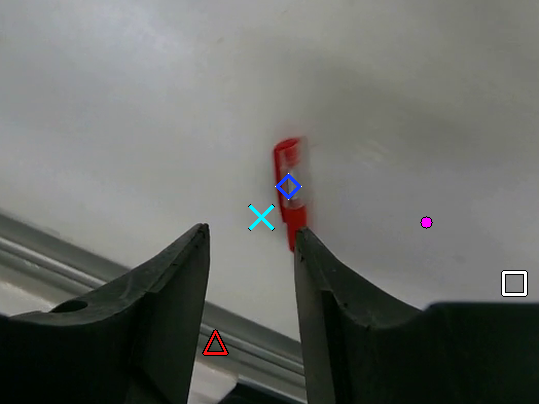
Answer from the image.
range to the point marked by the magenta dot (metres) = 0.20
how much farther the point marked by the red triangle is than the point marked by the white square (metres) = 0.08
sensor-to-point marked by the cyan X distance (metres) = 0.21
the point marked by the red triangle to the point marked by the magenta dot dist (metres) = 0.18
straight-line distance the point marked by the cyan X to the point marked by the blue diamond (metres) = 0.03
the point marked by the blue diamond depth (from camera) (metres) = 0.19
